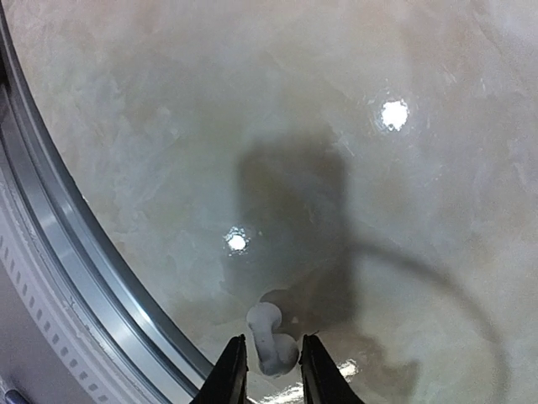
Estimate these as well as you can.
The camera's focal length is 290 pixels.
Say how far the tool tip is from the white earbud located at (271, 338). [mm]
4 millimetres
